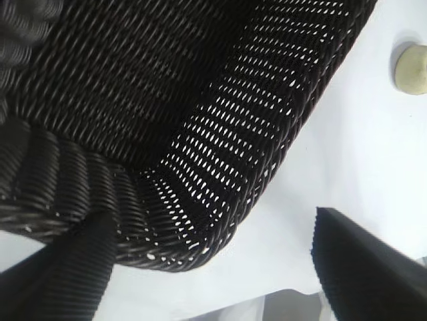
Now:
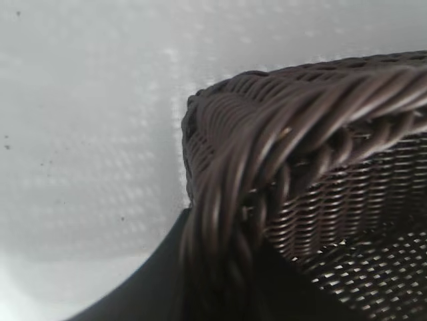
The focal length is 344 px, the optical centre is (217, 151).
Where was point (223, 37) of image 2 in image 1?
out of view
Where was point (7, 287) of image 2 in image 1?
out of view
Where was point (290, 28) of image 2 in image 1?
out of view
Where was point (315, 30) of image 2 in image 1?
out of view
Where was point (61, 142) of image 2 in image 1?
out of view
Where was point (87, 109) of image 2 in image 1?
out of view
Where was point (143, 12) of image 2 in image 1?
out of view
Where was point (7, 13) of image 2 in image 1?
out of view
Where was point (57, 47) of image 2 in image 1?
out of view
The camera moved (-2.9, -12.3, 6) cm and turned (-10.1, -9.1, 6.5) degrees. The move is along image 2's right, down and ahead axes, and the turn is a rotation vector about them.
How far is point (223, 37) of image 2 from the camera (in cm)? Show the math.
Match in image 1: out of view, so can't triangulate
Depth by eye ≈ 17.4 cm
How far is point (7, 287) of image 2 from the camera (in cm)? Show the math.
Match in image 1: out of view, so can't triangulate
Depth by eye ≈ 18.4 cm
